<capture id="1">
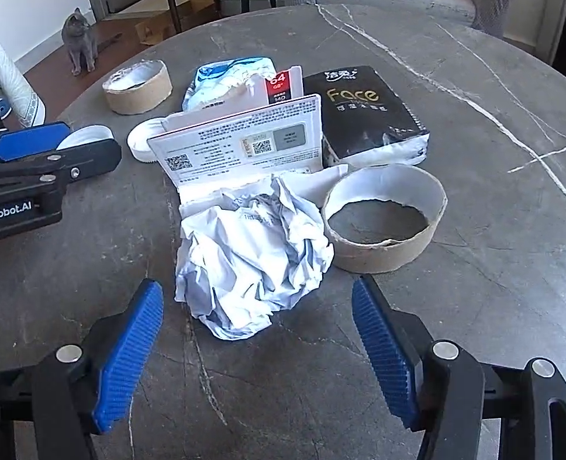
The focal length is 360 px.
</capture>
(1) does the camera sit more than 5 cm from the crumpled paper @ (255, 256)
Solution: yes
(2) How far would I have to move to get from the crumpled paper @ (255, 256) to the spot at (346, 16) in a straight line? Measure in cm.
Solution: 30.3
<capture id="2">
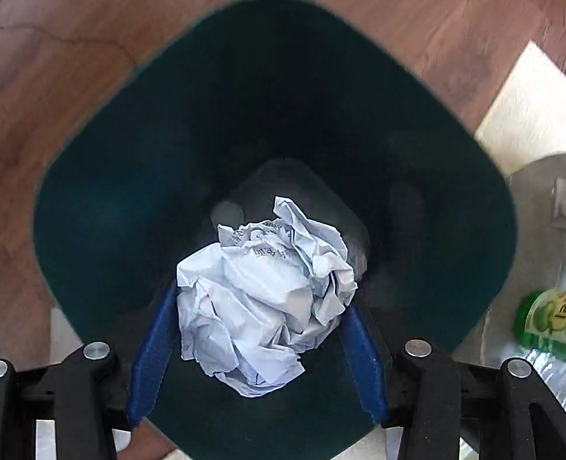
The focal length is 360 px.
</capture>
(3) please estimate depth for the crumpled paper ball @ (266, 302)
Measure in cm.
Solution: 9.6
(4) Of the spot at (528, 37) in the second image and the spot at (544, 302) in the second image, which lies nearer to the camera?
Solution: spot at (544, 302) in the second image
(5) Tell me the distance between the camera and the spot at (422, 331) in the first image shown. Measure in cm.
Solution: 8.8
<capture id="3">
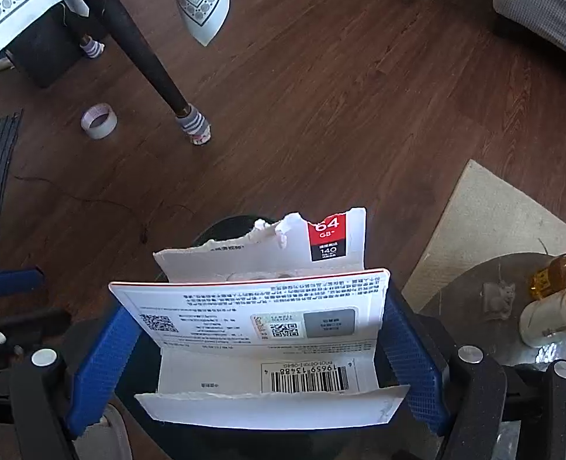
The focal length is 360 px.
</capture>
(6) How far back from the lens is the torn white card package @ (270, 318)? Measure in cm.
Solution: 10.0
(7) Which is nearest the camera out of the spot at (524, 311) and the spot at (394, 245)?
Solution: spot at (524, 311)
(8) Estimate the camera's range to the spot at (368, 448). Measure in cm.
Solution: 37.1
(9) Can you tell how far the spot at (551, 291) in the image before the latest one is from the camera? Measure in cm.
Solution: 26.5
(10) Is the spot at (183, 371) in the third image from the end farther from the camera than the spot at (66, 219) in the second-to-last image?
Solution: no
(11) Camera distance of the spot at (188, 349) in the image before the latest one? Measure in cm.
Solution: 9.7
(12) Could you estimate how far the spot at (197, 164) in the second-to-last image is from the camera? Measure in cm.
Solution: 32.0
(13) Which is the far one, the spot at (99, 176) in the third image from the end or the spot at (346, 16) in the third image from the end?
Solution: spot at (346, 16) in the third image from the end
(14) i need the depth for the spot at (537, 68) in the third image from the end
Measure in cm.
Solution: 25.3
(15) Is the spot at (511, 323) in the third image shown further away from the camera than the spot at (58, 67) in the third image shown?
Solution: no
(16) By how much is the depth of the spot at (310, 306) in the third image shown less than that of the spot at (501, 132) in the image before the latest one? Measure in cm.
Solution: 34.5
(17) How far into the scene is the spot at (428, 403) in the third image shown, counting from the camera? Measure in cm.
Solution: 7.3
